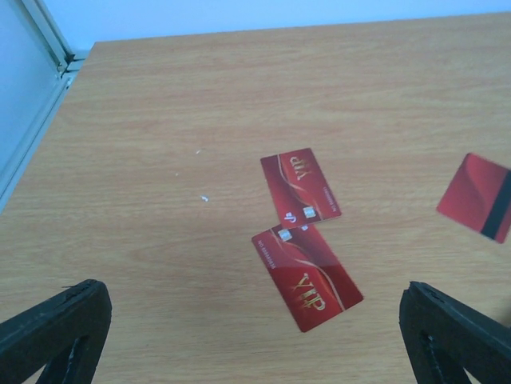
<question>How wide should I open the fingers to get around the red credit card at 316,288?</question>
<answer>0.054 metres</answer>
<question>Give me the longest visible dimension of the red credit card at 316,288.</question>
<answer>0.078 metres</answer>
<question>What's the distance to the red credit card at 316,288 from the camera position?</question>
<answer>0.238 metres</answer>
